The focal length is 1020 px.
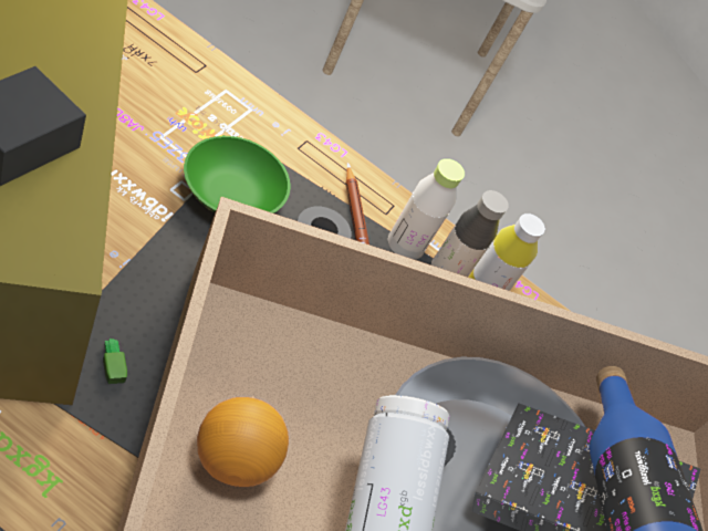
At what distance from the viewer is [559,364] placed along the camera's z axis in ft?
3.566

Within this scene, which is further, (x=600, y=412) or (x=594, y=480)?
(x=600, y=412)

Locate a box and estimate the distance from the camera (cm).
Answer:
[16,124], 81.5 cm

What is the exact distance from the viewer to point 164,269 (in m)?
1.049

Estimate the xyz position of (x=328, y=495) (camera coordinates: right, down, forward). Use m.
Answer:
(-0.024, 0.214, 0.954)

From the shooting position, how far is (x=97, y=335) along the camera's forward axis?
0.978m

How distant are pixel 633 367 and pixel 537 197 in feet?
5.427

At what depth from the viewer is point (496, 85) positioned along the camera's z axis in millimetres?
2925

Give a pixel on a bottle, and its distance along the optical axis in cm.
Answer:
(637,465), 87.2 cm

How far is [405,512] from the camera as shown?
823 millimetres

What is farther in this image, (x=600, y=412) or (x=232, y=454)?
(x=600, y=412)

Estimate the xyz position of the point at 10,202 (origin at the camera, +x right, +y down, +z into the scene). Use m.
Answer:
(-0.272, -0.050, 0.820)

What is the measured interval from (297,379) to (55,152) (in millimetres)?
326

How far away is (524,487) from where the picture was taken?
957 millimetres

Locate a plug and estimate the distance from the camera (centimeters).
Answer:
(114, 363), 95.1 centimeters

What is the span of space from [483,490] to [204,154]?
1.562 feet

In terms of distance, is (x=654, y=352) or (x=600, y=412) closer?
(x=654, y=352)

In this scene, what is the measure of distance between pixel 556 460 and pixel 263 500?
0.284 metres

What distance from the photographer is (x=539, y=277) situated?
8.259 ft

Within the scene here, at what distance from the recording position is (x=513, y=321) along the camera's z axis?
104.1cm
